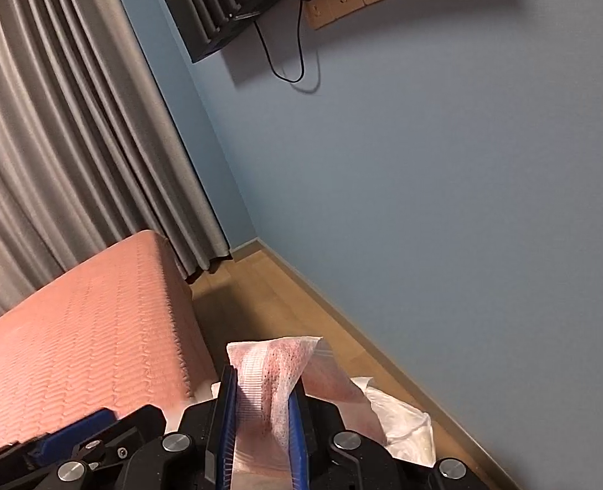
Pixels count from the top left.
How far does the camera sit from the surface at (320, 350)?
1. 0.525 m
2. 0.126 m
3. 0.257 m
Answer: 2
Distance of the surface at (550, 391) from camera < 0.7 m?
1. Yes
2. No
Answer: 1
